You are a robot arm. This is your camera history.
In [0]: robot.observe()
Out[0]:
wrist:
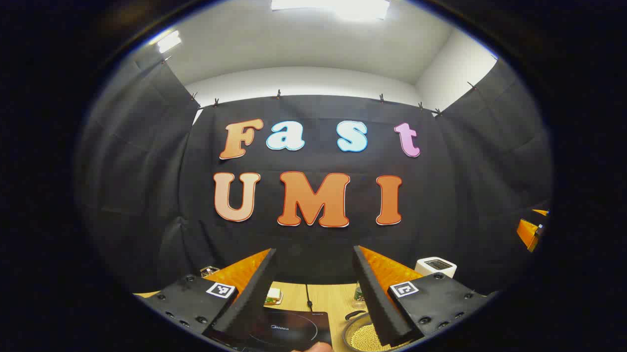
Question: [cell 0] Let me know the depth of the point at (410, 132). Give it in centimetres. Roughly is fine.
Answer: 102

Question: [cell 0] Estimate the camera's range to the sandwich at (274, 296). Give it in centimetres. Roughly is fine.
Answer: 45

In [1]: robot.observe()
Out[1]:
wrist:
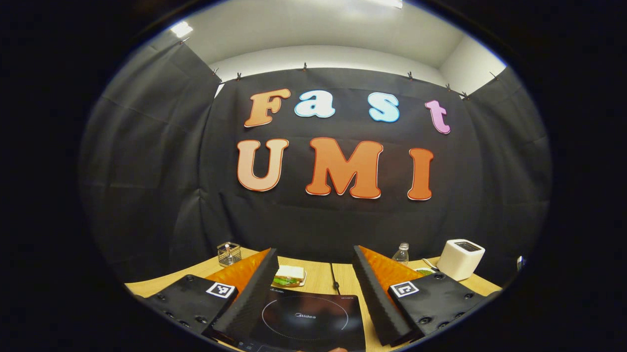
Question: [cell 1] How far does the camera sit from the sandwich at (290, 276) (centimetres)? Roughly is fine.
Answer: 45

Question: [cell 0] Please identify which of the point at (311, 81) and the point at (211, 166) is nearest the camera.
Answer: point at (211, 166)

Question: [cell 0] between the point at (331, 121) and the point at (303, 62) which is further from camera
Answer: point at (303, 62)

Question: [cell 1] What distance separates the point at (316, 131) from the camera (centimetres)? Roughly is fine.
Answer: 87

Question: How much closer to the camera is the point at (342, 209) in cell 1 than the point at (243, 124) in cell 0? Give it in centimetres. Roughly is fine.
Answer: 30

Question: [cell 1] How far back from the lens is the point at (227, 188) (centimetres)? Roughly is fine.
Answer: 88

